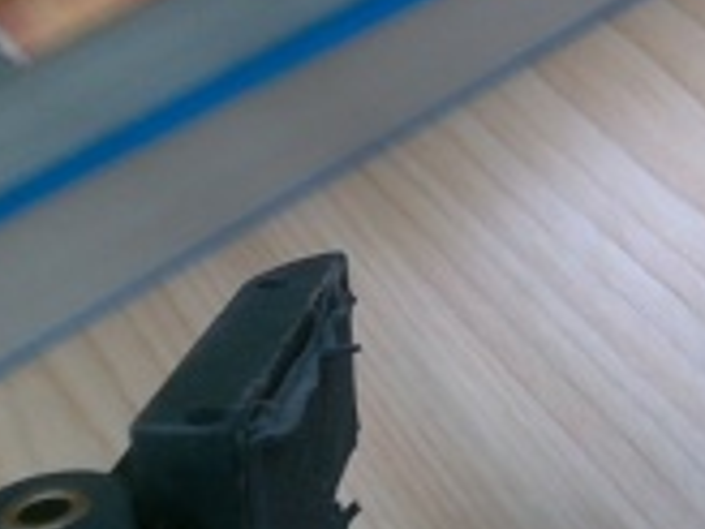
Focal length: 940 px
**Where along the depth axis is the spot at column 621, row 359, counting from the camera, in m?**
around 0.142 m

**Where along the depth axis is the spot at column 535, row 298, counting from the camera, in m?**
around 0.148 m

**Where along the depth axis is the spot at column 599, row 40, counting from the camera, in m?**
around 0.170 m

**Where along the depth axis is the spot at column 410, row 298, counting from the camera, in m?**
around 0.149 m

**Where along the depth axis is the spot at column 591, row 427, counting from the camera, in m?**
around 0.138 m

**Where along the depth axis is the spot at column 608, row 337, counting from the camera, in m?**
around 0.144 m

